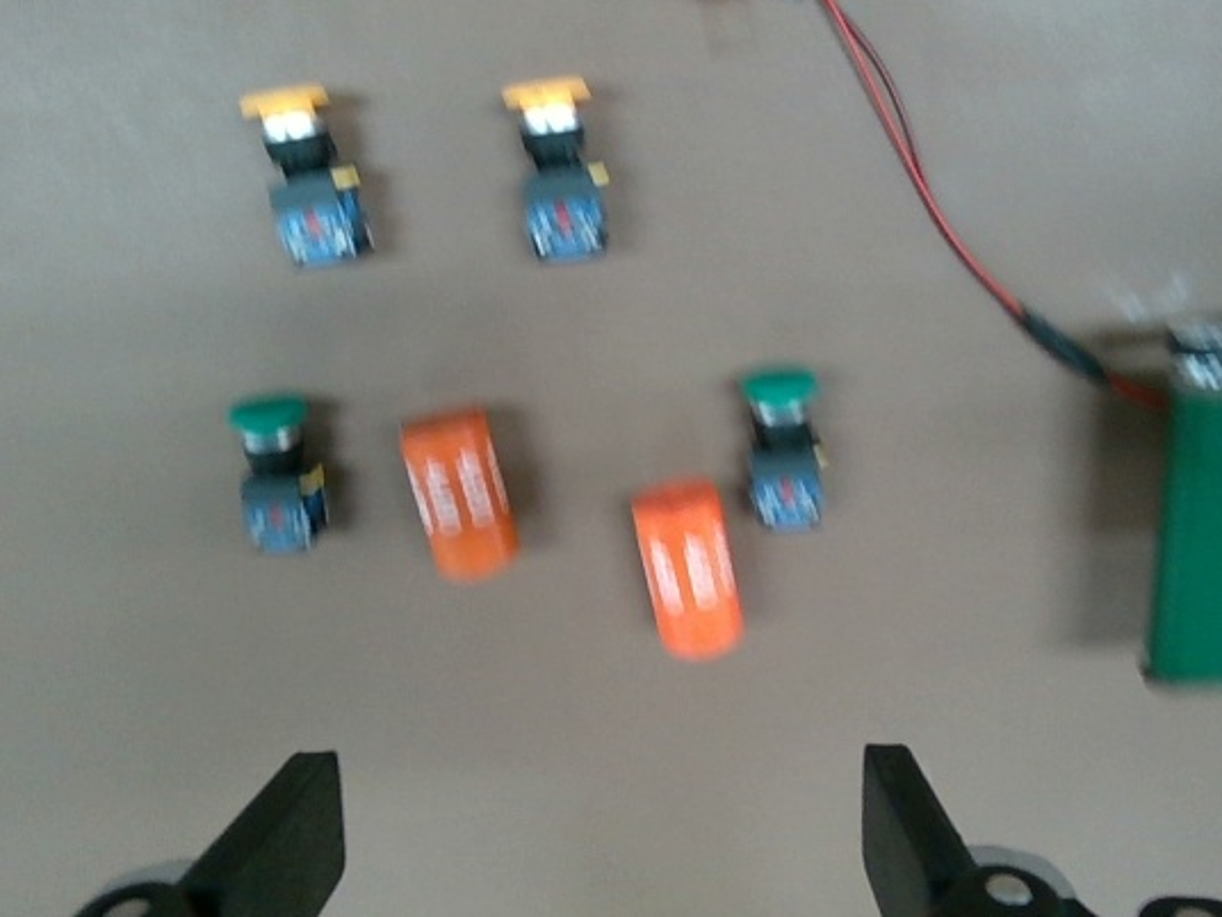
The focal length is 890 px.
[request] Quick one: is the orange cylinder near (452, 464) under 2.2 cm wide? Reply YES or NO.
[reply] NO.
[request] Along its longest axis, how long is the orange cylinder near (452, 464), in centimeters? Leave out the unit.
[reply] 8.8
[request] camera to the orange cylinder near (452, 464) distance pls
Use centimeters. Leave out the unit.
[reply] 44.2
